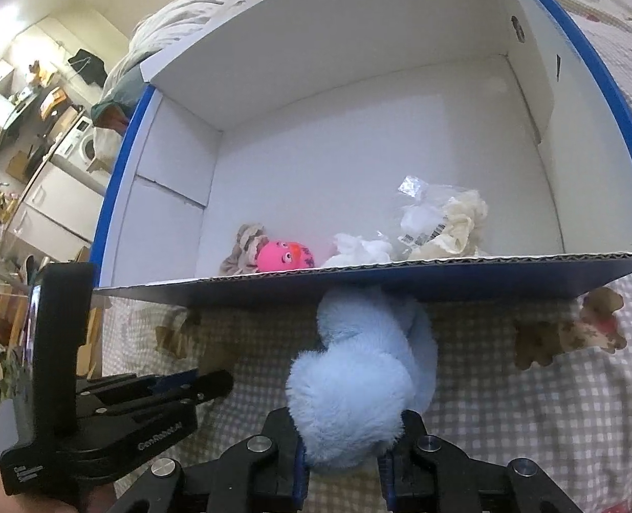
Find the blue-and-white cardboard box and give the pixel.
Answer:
(450, 258)

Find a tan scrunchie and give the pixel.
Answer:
(245, 245)

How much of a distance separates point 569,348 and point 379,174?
0.18m

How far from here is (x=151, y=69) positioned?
0.27 m

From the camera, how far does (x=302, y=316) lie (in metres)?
0.22

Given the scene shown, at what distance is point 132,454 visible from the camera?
10.5cm

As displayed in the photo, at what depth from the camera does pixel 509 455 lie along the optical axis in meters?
0.10

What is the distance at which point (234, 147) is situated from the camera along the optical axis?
0.34 m

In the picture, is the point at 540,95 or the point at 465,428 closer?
the point at 465,428

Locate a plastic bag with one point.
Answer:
[455, 227]

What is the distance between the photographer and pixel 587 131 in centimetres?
9.0

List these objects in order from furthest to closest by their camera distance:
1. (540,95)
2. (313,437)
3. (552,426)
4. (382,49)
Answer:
(382,49) > (540,95) > (552,426) > (313,437)

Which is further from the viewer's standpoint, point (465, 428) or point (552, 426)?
point (465, 428)

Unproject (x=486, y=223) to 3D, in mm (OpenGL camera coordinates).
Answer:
(108, 24, -181)

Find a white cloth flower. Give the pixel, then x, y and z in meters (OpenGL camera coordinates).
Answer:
(363, 250), at (0.030, 0.004, -0.198)

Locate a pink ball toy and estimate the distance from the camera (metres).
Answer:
[286, 255], 0.212 metres

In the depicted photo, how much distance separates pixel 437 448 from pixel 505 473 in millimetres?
21

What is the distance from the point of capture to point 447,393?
0.15 m

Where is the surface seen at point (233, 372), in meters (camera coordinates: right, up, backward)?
(-0.066, -0.088, -0.227)

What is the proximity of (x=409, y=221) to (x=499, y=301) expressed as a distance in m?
0.07

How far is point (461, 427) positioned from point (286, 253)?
0.15 m

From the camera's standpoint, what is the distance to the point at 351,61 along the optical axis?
25.3 cm

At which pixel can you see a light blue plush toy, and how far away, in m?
(357, 381), 0.086 m
